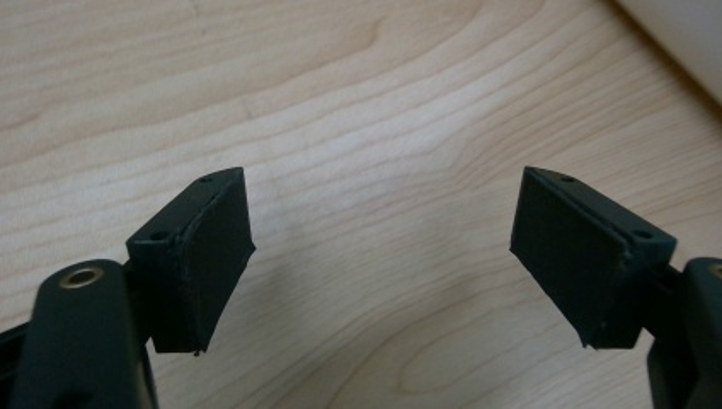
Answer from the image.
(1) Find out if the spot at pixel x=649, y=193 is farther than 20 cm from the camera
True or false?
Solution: False.
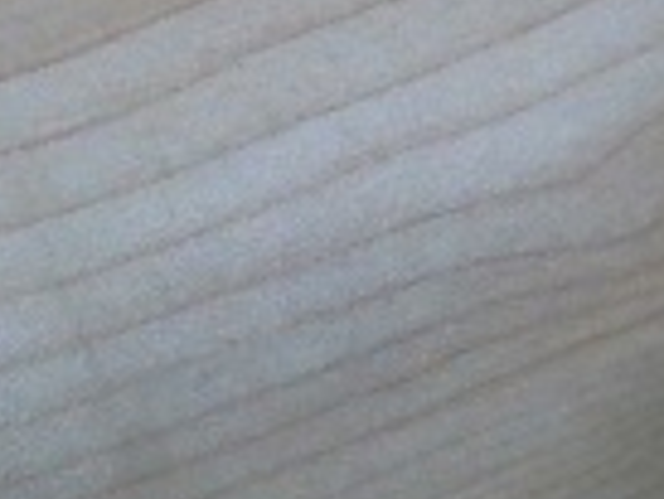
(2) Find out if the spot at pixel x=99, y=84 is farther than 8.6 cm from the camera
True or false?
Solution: True.
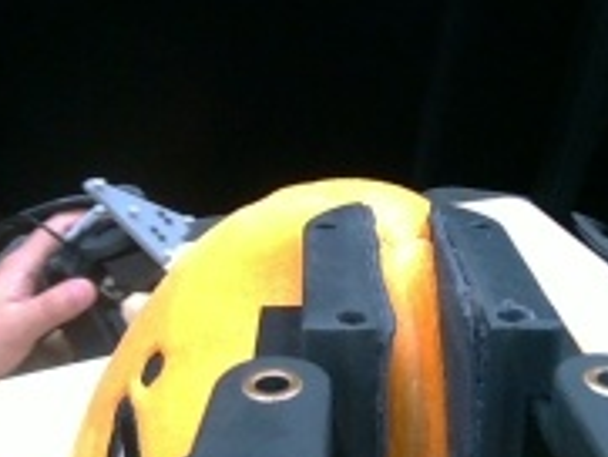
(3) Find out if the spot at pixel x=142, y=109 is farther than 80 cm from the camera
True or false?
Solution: True.
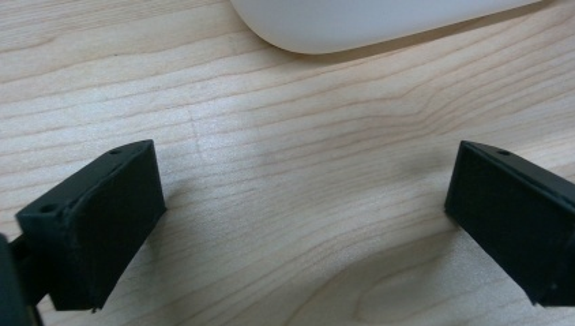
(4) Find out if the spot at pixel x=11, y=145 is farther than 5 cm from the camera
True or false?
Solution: True.
